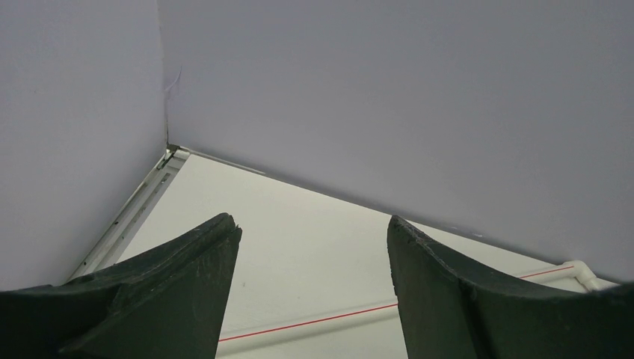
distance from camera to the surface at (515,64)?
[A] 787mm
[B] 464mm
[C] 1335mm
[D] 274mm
[B] 464mm
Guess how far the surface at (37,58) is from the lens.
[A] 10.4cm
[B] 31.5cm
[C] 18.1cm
[B] 31.5cm
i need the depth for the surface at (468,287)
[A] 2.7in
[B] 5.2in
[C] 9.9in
[A] 2.7in
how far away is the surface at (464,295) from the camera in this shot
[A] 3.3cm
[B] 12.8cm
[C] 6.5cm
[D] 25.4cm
[C] 6.5cm
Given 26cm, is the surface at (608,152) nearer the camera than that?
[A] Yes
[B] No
[B] No
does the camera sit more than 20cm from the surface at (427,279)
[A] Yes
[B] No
[B] No
